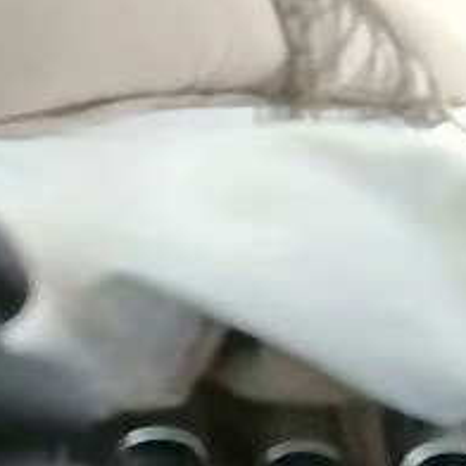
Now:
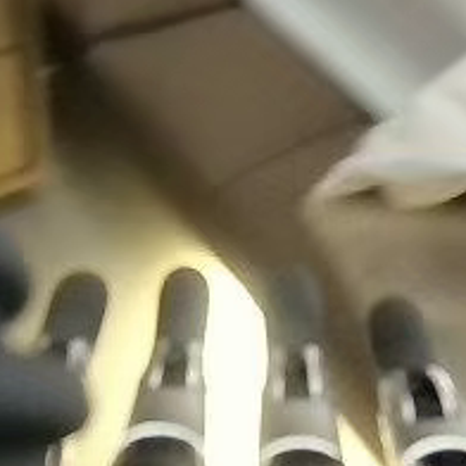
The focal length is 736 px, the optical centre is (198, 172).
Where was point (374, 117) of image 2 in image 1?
out of view
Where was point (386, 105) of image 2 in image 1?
out of view
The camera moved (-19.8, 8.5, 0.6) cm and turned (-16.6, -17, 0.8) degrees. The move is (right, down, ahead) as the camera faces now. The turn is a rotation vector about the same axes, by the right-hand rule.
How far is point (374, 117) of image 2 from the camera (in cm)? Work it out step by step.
In image 1: out of view, so can't triangulate
Depth: about 59.9 cm
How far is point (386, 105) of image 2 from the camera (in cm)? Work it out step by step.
In image 1: out of view, so can't triangulate
Depth: about 58.5 cm
